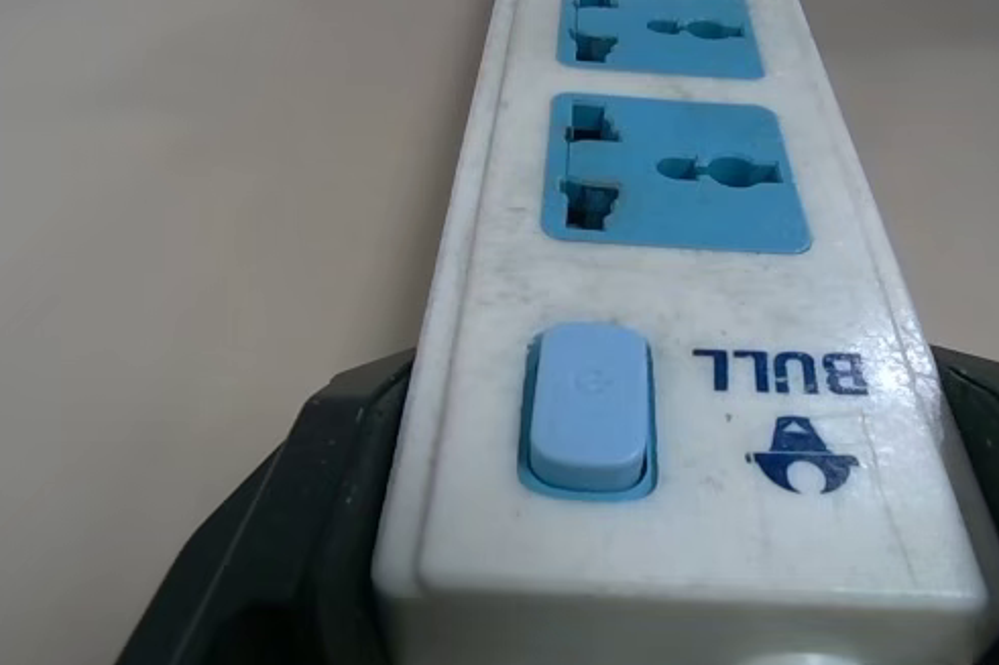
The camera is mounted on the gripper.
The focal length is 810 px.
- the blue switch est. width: 1.2 centimetres
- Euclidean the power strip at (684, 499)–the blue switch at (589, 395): 1.3 centimetres
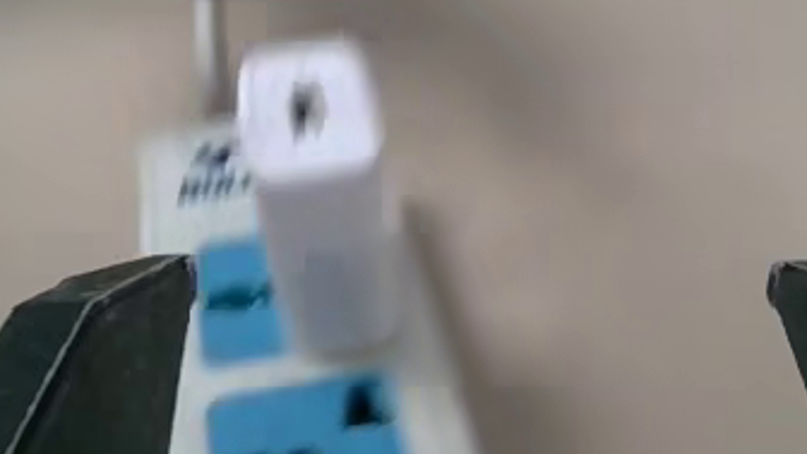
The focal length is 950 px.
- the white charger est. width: 2.2 centimetres
